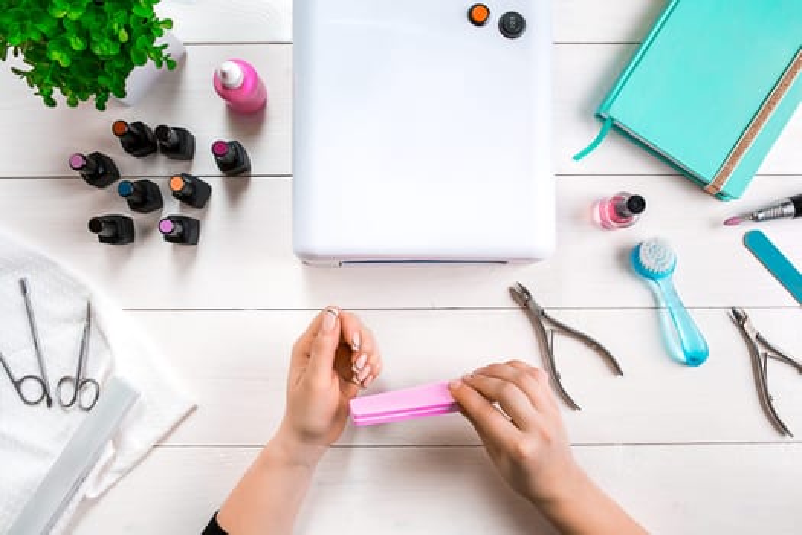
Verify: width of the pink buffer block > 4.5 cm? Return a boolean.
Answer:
false
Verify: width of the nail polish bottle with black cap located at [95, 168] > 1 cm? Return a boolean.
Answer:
true
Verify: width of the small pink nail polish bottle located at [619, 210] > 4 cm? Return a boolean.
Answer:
false
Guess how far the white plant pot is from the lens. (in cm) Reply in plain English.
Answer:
The depth is 70.0 cm.
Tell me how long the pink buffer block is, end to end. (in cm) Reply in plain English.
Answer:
About 8.2 cm.
